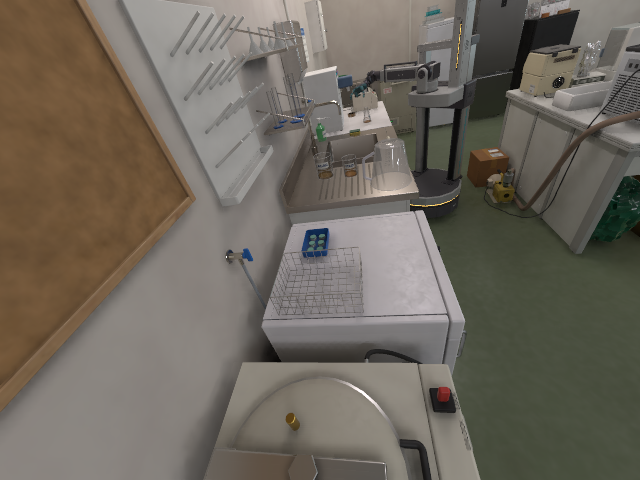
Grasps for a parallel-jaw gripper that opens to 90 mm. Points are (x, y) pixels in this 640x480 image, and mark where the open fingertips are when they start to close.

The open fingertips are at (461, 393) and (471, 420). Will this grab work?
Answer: No

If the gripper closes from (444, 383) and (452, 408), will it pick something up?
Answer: Yes

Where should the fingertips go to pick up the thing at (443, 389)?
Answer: [[428, 387], [459, 403]]

